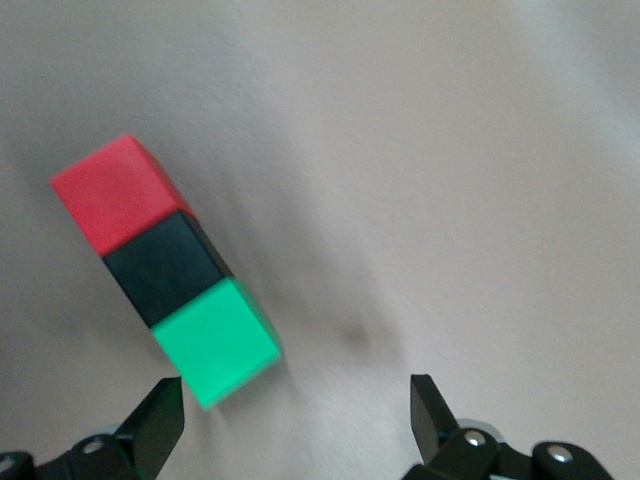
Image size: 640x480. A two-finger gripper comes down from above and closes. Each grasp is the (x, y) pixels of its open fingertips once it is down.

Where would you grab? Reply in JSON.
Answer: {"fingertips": [[128, 308], [237, 233]]}

